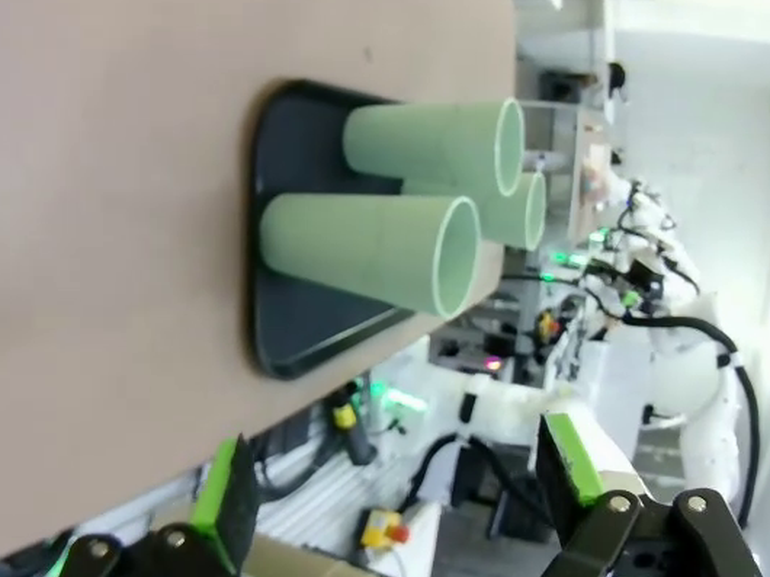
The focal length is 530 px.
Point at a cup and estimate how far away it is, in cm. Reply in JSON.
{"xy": [398, 250], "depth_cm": 35.1}
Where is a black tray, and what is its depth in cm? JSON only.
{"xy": [305, 323], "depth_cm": 48.9}
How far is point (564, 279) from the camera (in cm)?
224.5
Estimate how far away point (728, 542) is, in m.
0.069
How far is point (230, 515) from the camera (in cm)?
10.5
